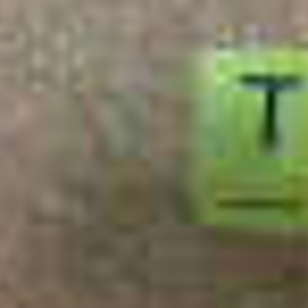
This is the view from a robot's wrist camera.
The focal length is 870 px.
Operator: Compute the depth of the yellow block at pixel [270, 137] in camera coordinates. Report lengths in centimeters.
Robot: 19.6
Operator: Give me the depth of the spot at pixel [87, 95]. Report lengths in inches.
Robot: 9.7
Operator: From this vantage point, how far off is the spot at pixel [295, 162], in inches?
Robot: 7.6
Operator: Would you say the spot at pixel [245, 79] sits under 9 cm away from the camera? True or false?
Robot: False
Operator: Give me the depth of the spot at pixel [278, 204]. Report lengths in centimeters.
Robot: 20.7
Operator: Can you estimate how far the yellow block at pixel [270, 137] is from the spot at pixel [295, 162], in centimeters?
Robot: 0.8
